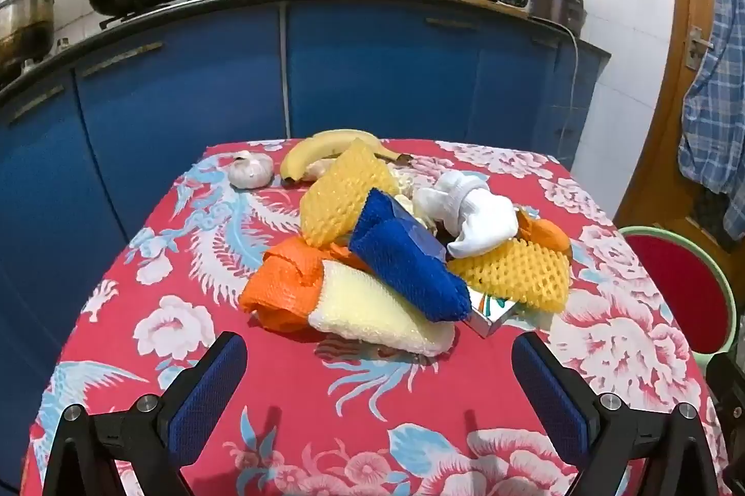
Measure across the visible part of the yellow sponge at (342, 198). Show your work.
True size ≈ 8.0 cm
Endpoints: (304, 238), (380, 161)
Size in pixels = √((380 − 304)² + (238 − 161)²) = 108 px
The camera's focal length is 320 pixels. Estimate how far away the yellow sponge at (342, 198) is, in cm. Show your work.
Depth = focal length × true size ÷ size in pixels = 320 × 8.0 ÷ 108 = 23.7 cm
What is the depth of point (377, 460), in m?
0.138
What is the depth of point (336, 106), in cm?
58.0
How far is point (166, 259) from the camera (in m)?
0.244
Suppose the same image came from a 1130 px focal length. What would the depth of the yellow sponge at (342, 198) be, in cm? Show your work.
Depth = focal length × true size ÷ size in pixels = 1130 × 8.0 ÷ 108 = 83.7 cm
